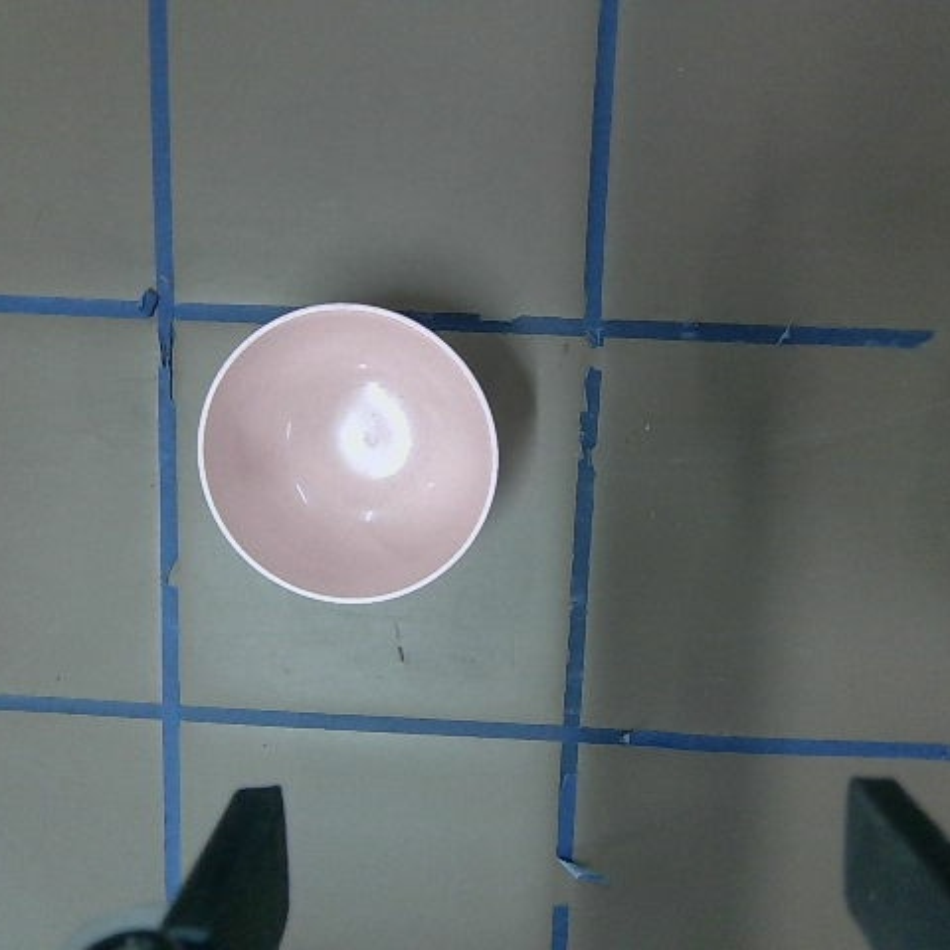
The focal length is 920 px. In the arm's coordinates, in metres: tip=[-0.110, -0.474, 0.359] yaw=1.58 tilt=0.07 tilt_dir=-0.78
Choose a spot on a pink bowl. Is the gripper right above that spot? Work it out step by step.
Pink bowl: at (349, 450)
Where the gripper would land: (540, 481)
Error right in the picture ≈ -0.108 m
Error up in the picture ≈ 0.019 m
Picture right, in the arm's axes = (cos(yaw), sin(yaw)) = (cos(1.58), sin(1.58)) = (-0.009, 1.000)
Picture up, in the arm's axes = (-sin(yaw), cos(yaw)) = (-1.000, -0.009)
Move = error right × picture right + error up × picture up = -0.108 × (-0.009, 1.000) + 0.019 × (-1.000, -0.009) = (-0.018, -0.108) m
Goal = tip + move = (-0.110, -0.474) + (-0.018, -0.108) = (-0.128, -0.582) m
Distance to move = √((-0.018)² + (-0.108)²) = 0.109 m
Lined up (within 0.02 m)? 0.109 ≥ 0.02, so no
